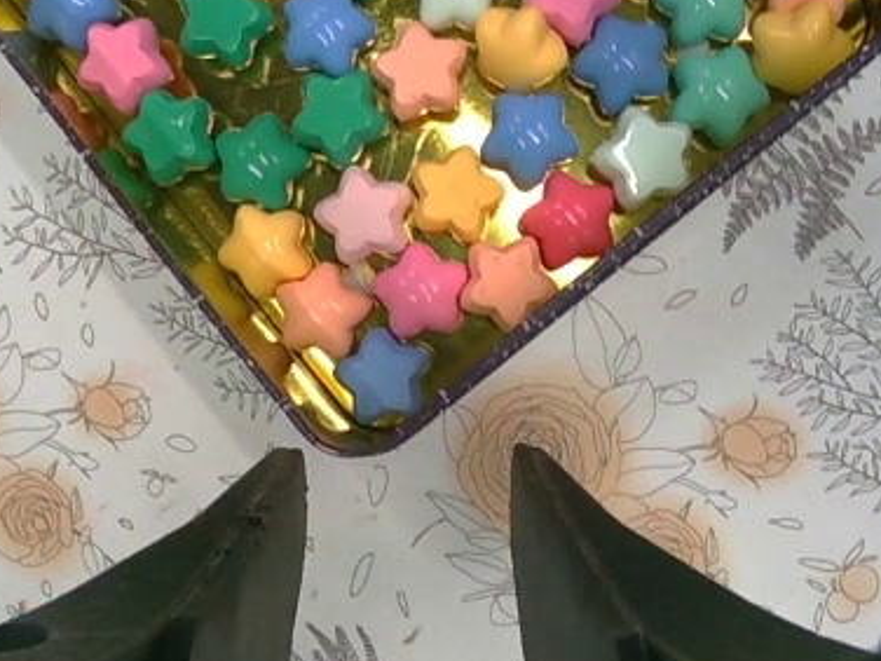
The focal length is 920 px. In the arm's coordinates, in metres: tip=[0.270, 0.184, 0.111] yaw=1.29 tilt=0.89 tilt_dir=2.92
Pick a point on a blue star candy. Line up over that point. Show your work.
Blue star candy: at (619, 64)
Going straight down, the gripper lands at: (439, 428)
Error right in the picture ≈ 0.045 m
Error up in the picture ≈ 0.090 m
Picture right, in the arm's axes = (cos(yaw), sin(yaw)) = (cos(1.29), sin(1.29)) = (0.277, 0.961)
Picture up, in the arm's axes = (-sin(yaw), cos(yaw)) = (-0.961, 0.277)
Move = error right × picture right + error up × picture up = 0.045 × (0.277, 0.961) + 0.090 × (-0.961, 0.277) = (-0.074, 0.068) m
Goal = tip + move = (0.270, 0.184) + (-0.074, 0.068) = (0.196, 0.252) m
Distance to move = √((-0.074)² + 0.068²) = 0.100 m
Lined up before moving (within 0.02 m)? 0.100 ≥ 0.02, so no
